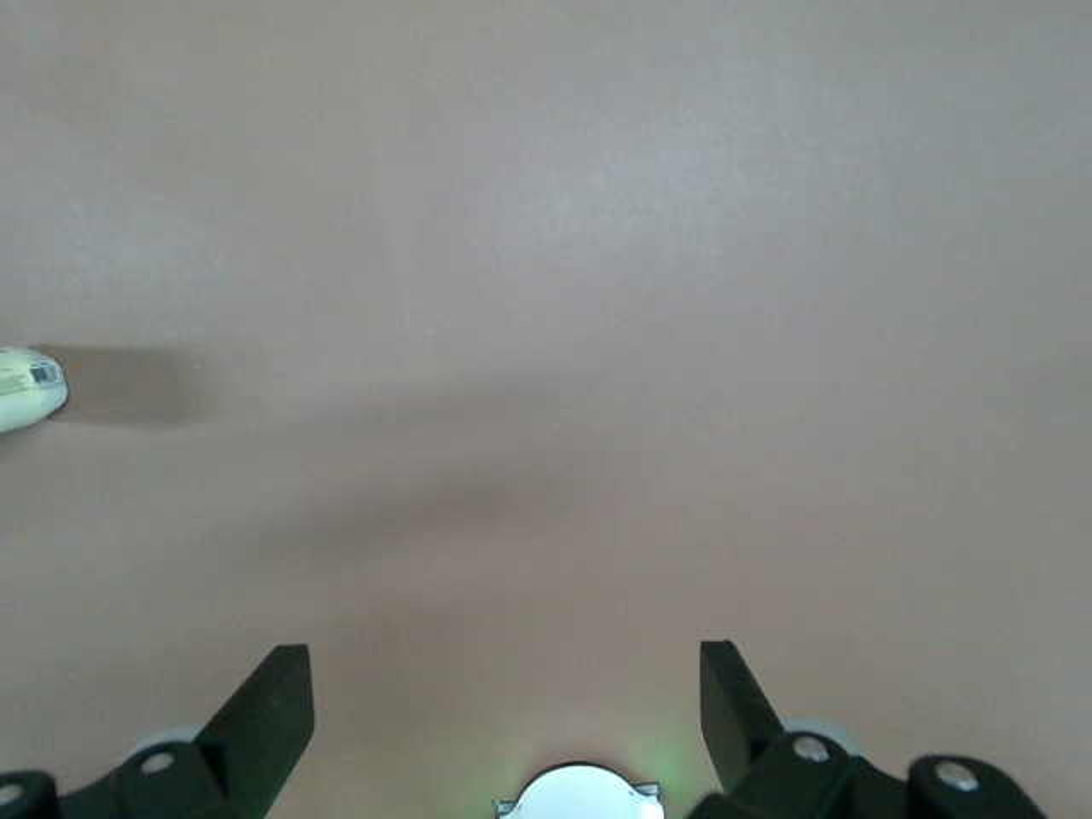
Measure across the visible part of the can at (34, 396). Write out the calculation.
Actual span ≈ 6.8 cm
Opposite edges: (34, 350), (34, 424)
Span in the image = 424 − 350 = 74 px
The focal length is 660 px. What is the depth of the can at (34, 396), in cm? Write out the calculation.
Depth = focal length × actual span ÷ span in the image = 660 × 6.8 ÷ 74 = 60.6 cm
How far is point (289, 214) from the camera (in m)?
0.612
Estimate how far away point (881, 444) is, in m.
0.659
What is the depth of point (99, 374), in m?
0.640
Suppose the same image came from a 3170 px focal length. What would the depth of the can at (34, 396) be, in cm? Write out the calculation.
Depth = focal length × actual span ÷ span in the image = 3170 × 6.8 ÷ 74 = 291.3 cm
